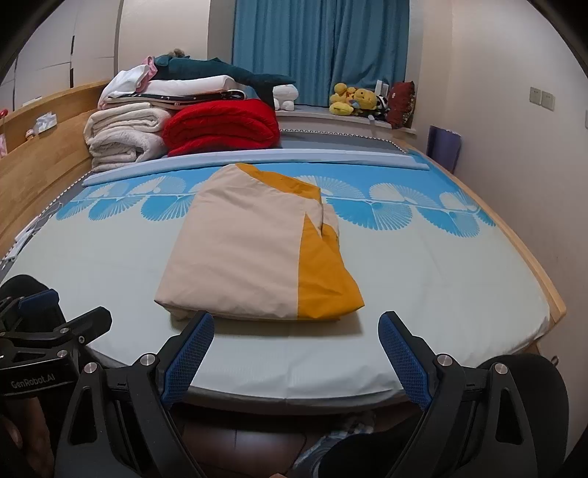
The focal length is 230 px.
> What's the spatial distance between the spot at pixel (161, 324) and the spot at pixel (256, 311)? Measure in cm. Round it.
16 cm
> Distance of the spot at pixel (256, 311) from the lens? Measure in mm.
301 mm
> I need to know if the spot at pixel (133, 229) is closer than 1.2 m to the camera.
Yep
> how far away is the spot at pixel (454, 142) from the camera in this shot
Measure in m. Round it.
1.05 m
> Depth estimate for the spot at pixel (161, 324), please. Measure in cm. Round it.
30 cm
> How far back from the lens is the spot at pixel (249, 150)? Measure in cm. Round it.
98 cm
